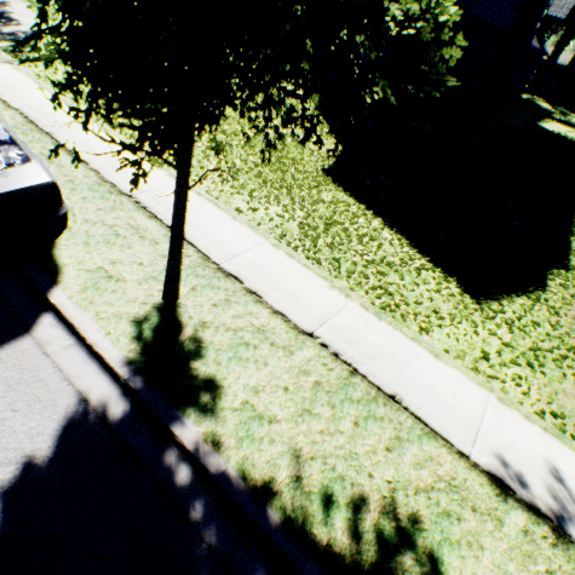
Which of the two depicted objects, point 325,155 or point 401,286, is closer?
point 401,286

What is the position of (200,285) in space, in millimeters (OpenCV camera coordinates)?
(-1213, -51, 5397)

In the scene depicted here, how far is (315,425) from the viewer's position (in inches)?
167

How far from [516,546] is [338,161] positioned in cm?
860

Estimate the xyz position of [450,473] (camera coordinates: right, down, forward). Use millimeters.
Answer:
(1714, 1936, 4259)

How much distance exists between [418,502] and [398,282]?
379 centimetres

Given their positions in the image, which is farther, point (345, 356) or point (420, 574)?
point (345, 356)

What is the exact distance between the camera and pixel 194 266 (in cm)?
565

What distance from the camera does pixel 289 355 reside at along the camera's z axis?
16.0ft

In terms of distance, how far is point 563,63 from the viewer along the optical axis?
65262 millimetres

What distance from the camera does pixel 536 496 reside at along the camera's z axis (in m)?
4.34

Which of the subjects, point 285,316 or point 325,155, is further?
point 325,155

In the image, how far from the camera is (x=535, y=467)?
4.61m

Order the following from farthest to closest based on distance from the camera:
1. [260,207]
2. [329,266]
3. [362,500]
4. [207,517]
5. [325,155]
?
[325,155], [260,207], [329,266], [362,500], [207,517]

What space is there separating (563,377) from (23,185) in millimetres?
7839

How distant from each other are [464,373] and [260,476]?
3246 millimetres

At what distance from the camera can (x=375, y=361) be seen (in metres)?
5.20

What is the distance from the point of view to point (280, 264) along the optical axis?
6259 millimetres

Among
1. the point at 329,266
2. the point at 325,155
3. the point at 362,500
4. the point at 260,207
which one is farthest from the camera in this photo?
the point at 325,155

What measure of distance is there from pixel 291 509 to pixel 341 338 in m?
2.29

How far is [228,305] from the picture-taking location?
5.24 meters

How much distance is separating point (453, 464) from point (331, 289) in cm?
279

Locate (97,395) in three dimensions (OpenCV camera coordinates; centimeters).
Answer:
(-190, 106, 399)
